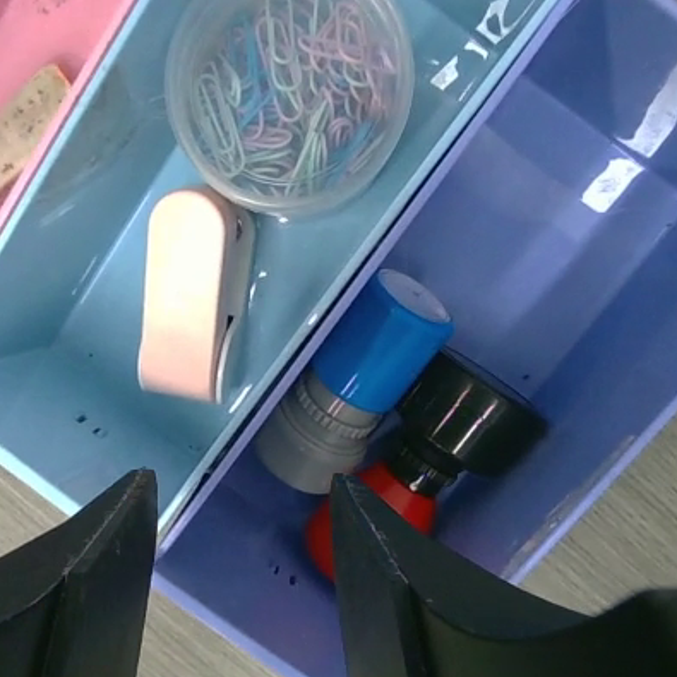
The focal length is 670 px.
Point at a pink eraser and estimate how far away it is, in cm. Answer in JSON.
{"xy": [189, 312], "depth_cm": 18.9}
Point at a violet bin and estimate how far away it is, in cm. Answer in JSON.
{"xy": [662, 232], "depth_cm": 20.0}
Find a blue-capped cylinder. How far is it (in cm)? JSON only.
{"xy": [362, 379], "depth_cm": 17.8}
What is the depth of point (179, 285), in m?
0.19
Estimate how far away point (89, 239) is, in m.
0.20
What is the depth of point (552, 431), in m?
0.19
